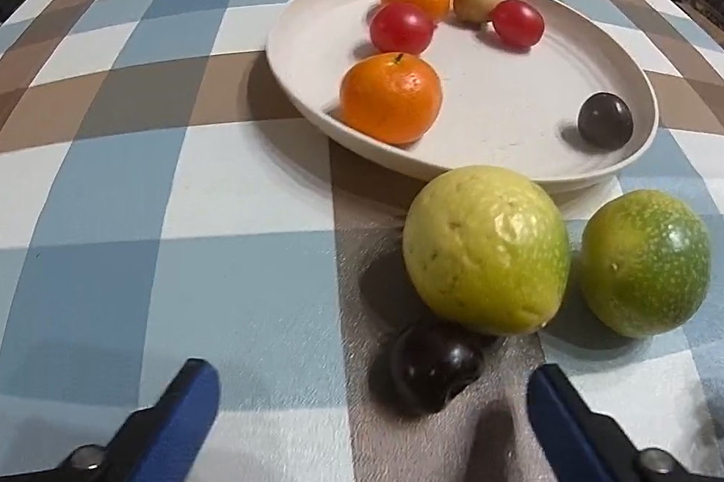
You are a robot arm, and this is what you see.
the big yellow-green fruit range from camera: 11 cm
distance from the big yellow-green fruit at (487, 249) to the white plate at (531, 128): 12 cm
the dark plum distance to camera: 12 cm
